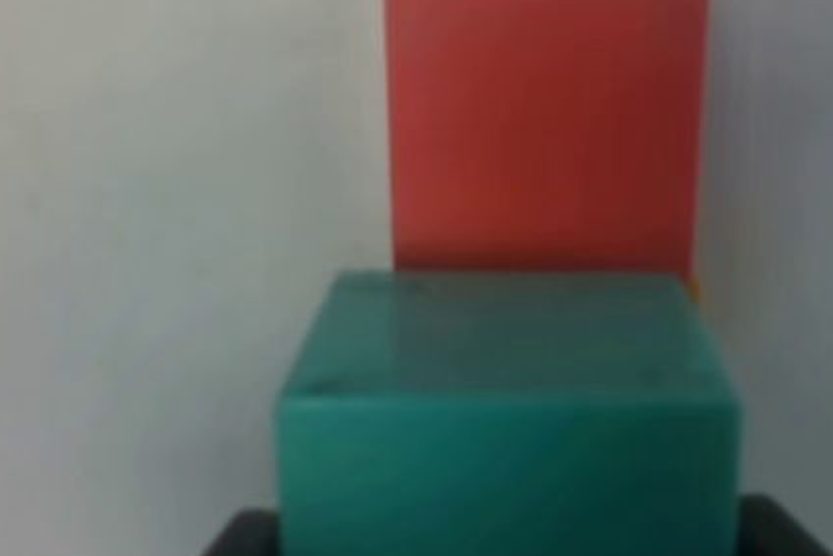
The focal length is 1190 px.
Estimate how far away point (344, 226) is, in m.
0.189
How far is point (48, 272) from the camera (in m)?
0.188
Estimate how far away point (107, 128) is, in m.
0.182
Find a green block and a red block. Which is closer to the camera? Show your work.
Green block: at (511, 446), depth: about 10.6 cm
Red block: at (547, 79), depth: about 15.0 cm
Comparison: 10.6 < 15.0
Closer to the camera: green block
